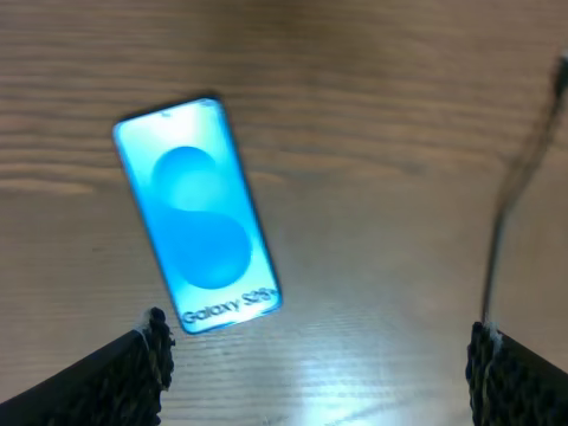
Could you tell me the side and height adjustment to line the gripper up with the phone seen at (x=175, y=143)? Answer in a sentence. Correction is 99 millimetres left and 0 millimetres up.
What is the depth gap between the gripper fingertips and the phone, along the approach direction only? Tell me briefly. 183 millimetres from the fingertips.
